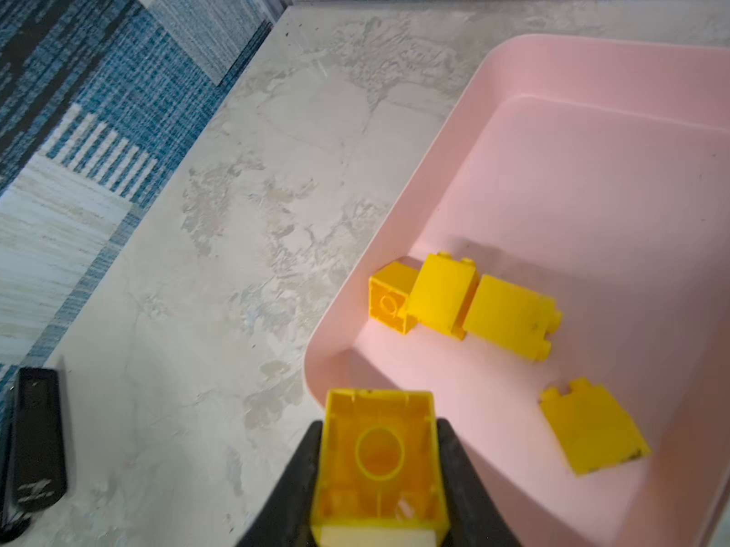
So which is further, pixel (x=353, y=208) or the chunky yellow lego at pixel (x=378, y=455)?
pixel (x=353, y=208)
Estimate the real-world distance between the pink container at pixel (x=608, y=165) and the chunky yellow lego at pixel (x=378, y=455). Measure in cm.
around 22.2 centimeters
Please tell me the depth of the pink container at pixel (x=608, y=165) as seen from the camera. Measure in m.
around 0.194 meters
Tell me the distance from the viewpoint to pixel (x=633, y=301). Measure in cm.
around 16.6 centimeters
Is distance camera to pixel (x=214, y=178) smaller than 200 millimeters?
nope
